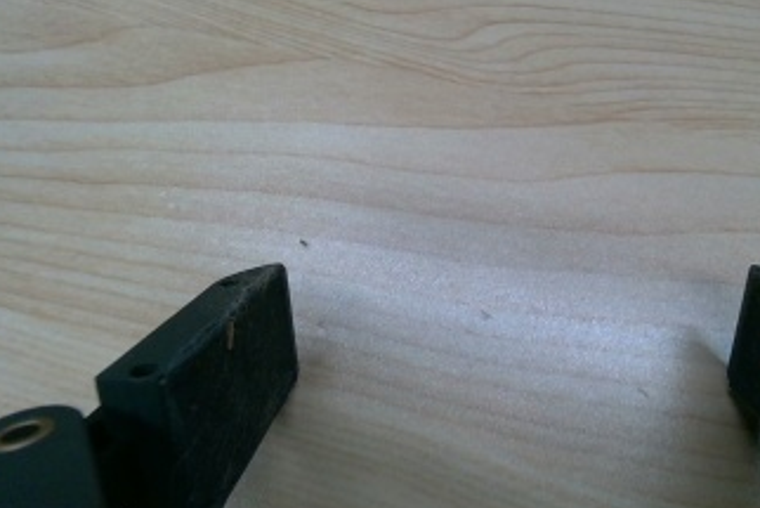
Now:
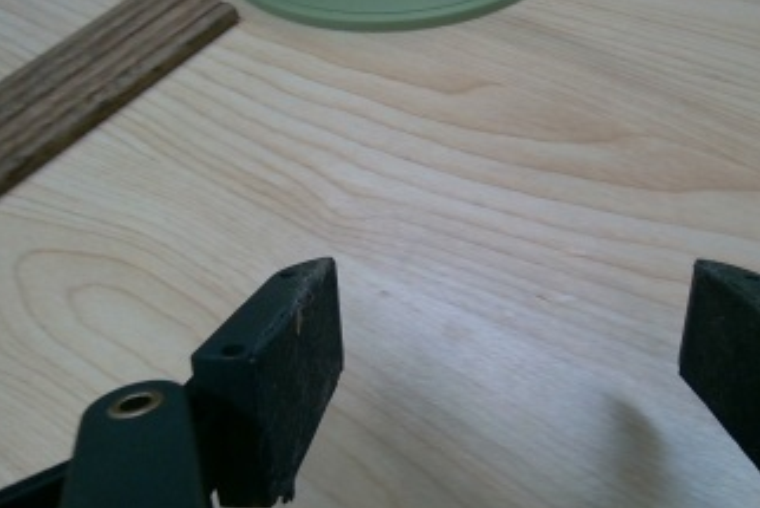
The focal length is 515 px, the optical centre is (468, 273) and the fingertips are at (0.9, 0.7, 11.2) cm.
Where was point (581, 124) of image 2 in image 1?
[69, 25]
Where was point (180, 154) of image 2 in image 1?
out of view
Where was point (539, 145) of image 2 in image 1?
[9, 58]
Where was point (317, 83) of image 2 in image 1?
out of view
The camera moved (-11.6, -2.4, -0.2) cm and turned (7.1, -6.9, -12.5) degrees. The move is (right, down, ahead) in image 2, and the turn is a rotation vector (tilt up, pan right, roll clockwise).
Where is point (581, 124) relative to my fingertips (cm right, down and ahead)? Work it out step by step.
Match in image 1: (69, 25)
Lens distortion: small
Without the rotation = (69, 25) rotated by (-7.1, 6.9, 12.5) degrees = (225, 51)
Disparity in x = 225 - 581 = -356 px
Pixels from centre = 225 - 468 = -243 px
Depth = (focal length · move right - pixels from centre · move ahead) / disparity = (515 · (-11.6) - (-243) · (-0.2)) / (-356) = (-5974 - 48.6) / (-356) = -6022.6 / (-356) = 16.9 cm
Right of the camera = (x - centre x) · depth / focal length = (581 - 468) · 16.9 / 515 = 3.7 cm
Down from the camera = (y - centre y) · depth / focal length = (124 - 273) · 16.9 / 515 = -4.9 cm
Offset = (right, down, depth) - fingertips = (3.7, -4.9, 16.9) - (0.9, 0.7, 11.2) = (2.8, -5.6, 5.7) cm
Would closing now pinch that exact spot? no
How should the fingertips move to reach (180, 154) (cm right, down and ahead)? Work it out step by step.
Match in image 1: out of view, so can't triangulate
Estimated depth ≈ 16.1 cm
Right of the camera = (x - centre x) · depth / focal length = (180 - 468) · 16.1 / 515 = -9.0 cm
Down from the camera = (y - centre y) · depth / focal length = (154 - 273) · 16.1 / 515 = -3.7 cm
Offset = (right, down, depth) - fingertips = (-9.0, -3.7, 16.1) - (0.9, 0.7, 11.2) = (-9.9, -4.4, 4.9) cm
Would closing now pinch that exact spot? no
